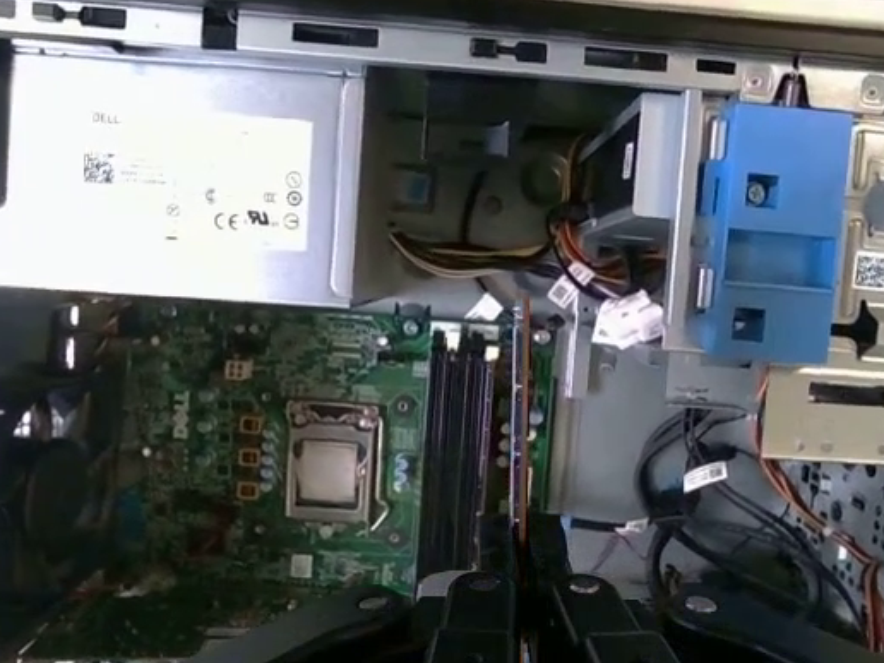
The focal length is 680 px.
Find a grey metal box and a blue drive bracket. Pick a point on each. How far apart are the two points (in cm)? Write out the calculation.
Grey metal box: pixel (168, 177), depth ~ 22.2 cm
Blue drive bracket: pixel (770, 204), depth ~ 22.0 cm
Gap across the image ~ 19.8 cm
Depth gap = 22.2 - 22.0 = 0.2 cm
Straight-line distance = sqrt(gap across the image**2 + depth gap**2) = sqrt(19.8**2 + 0.2**2) = 19.8 cm
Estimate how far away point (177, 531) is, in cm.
37.6
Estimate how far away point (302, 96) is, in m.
0.22
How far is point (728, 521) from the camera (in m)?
0.39
